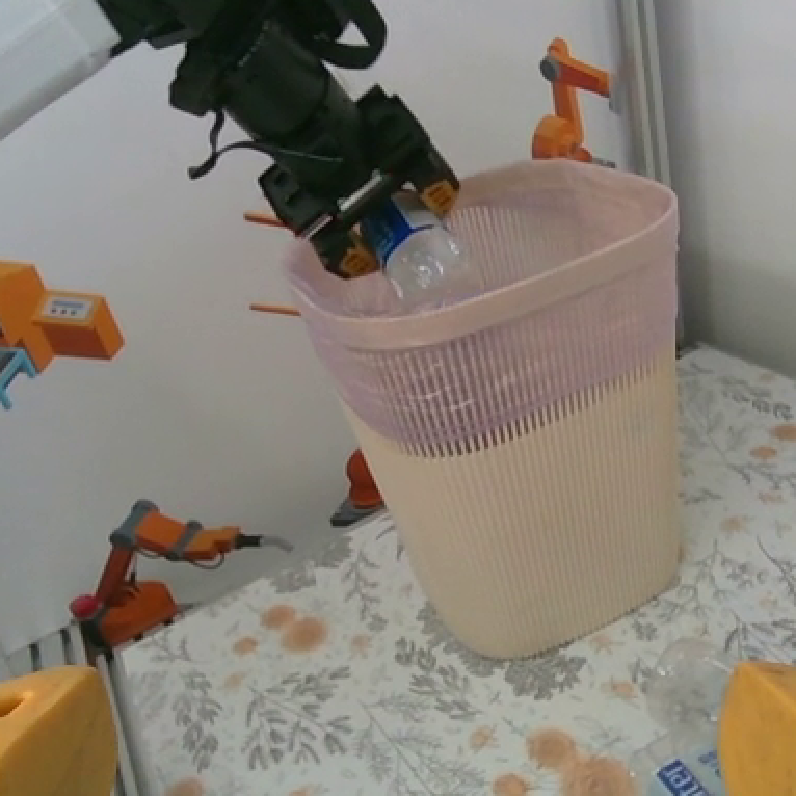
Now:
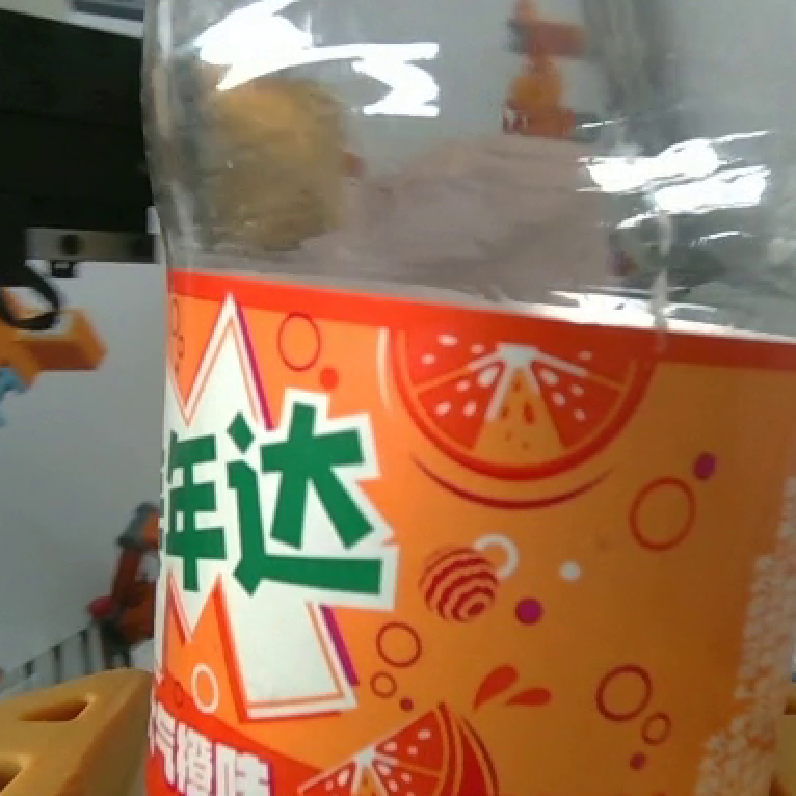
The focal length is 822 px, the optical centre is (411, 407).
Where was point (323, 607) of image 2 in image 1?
out of view
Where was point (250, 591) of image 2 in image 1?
out of view
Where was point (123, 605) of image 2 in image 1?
[107, 605]
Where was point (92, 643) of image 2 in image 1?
[73, 642]
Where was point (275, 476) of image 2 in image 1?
out of view
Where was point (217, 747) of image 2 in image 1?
out of view
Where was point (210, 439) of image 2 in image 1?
out of view
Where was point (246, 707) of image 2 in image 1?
out of view
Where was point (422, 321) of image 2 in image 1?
out of view
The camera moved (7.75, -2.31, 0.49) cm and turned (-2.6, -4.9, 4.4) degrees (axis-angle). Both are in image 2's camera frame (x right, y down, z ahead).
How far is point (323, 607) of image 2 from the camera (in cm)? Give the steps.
Match in image 1: out of view, so can't triangulate
Depth by eye ≈ 5.5 cm
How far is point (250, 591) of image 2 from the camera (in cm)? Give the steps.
Match in image 1: out of view, so can't triangulate
Depth by eye ≈ 5.7 cm
